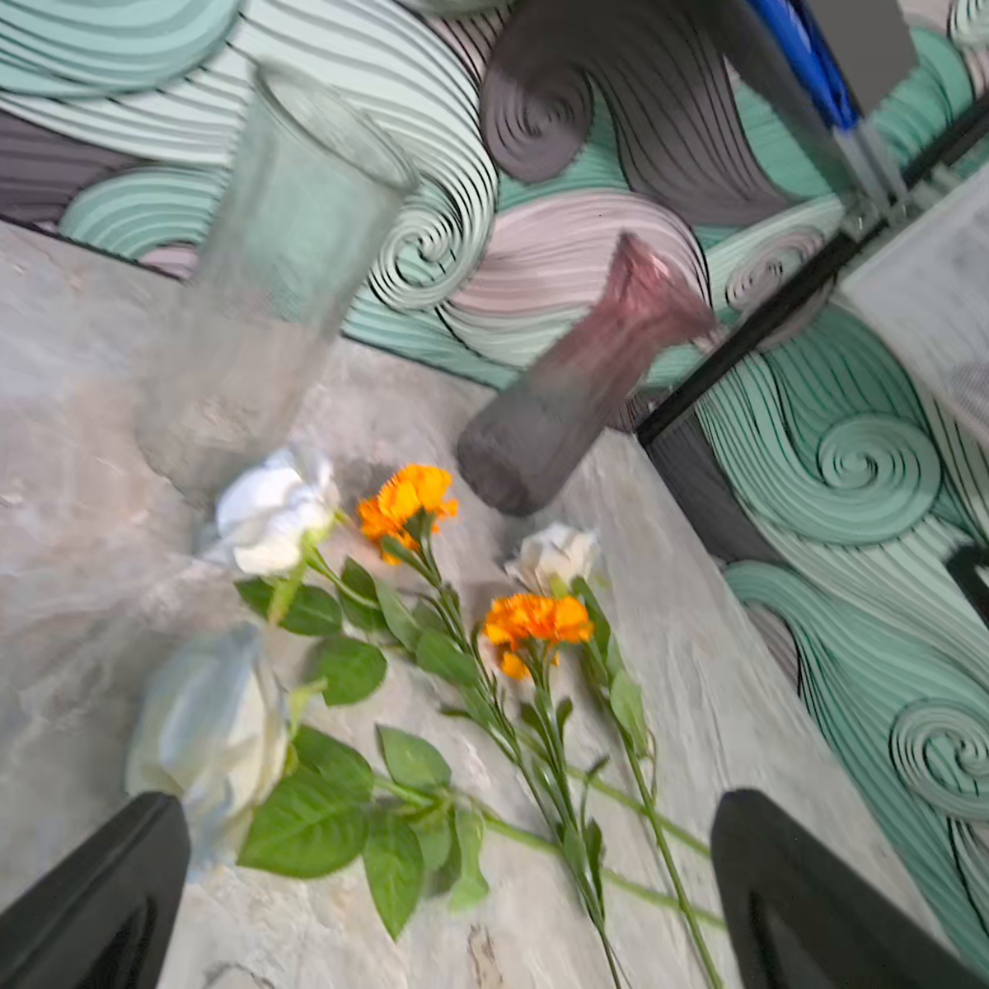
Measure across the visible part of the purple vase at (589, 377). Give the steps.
Physical span: about 22.4 cm
Opposite edges: (488, 503), (677, 269)
Apparent span = sqrt((677 - 488)^2 + (503 - 269)^2) = 301 px
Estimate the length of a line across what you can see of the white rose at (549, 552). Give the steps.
Physical span: about 5.0 cm
Opposite edges: (527, 537), (582, 576)
Apparent span = sqrt((582 - 527)^2 + (576 - 537)^2) = 67 px
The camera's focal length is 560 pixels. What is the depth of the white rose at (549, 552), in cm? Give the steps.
Distance from the camera = focal length * physical span / apparent span = 560 * 5.0 / 67 = 41.8 cm
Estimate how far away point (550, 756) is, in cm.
34.1
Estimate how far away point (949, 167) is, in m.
0.605
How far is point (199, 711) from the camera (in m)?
0.203
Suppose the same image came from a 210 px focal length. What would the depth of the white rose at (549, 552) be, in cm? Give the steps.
Distance from the camera = focal length * physical span / apparent span = 210 * 5.0 / 67 = 15.7 cm
